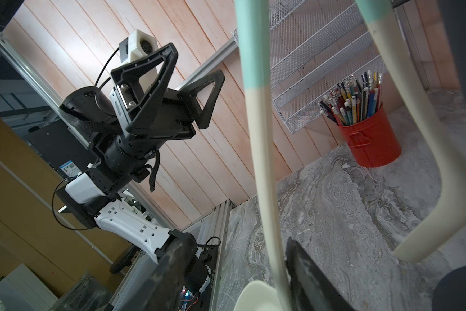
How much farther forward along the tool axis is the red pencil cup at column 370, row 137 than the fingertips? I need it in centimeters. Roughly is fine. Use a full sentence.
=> The approach depth from the fingertips to the red pencil cup at column 370, row 137 is about 29 centimeters.
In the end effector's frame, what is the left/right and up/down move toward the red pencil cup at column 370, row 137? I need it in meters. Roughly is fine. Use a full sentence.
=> To line the gripper up with the red pencil cup at column 370, row 137 in its own frame, it should move 0.28 meters to the right and 0.06 meters down.
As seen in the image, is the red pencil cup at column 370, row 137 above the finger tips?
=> Yes.
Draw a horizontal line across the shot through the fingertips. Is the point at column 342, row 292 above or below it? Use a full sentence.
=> In the shot, the point at column 342, row 292 is below the fingertips.
